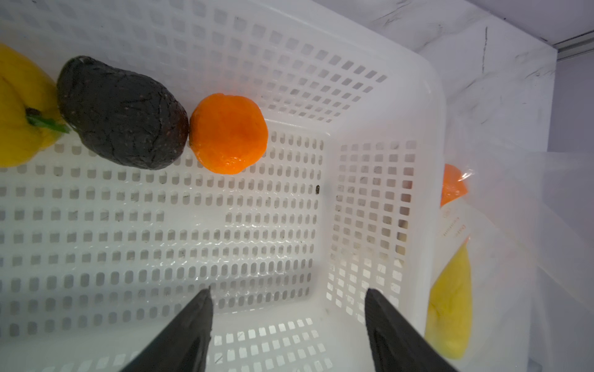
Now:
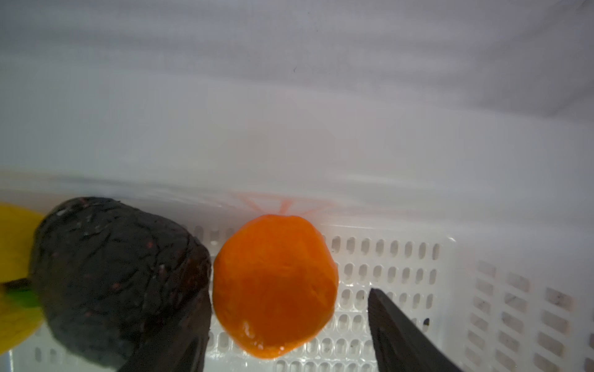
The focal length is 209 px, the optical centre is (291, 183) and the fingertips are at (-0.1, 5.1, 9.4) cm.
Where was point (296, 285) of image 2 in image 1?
[246, 120]
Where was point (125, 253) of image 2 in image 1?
[143, 84]
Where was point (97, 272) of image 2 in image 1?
[127, 89]
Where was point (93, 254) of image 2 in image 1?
[119, 80]
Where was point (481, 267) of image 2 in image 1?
[343, 148]
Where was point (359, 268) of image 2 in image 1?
[279, 151]
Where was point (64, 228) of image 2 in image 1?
[89, 67]
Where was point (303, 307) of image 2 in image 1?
[250, 134]
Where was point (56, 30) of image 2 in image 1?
out of view
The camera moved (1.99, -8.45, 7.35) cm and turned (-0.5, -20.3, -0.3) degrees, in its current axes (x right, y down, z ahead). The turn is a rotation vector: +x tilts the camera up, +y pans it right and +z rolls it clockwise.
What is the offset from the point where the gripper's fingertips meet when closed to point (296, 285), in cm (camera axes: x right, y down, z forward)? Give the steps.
In image 1: (246, 120)
Lens distortion: small, but non-square pixels can throw off triangulation
Estimated depth ~ 8.8 cm
Right of the camera ~ 0.2 cm
Down from the camera ~ 4.0 cm
From the fingertips = (right, down, depth) - fingertips = (0.2, 4.0, 8.8) - (-0.1, 5.1, 9.4) = (0.3, -1.1, -0.6) cm
Between the fingers? maybe
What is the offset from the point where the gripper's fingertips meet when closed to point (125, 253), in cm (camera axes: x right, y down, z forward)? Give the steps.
In image 1: (143, 84)
Lens distortion: small, but non-square pixels can throw off triangulation
Estimated depth ~ 7.9 cm
Right of the camera = (x - centre x) * depth / focal length = (125 - 291) * 7.9 / 209 = -6.3 cm
Down from the camera = (y - centre y) * depth / focal length = (253 - 183) * 7.9 / 209 = 2.6 cm
From the fingertips = (right, down, depth) - fingertips = (-6.3, 2.6, 7.9) - (-0.1, 5.1, 9.4) = (-6.2, -2.5, -1.5) cm
Between the fingers? no
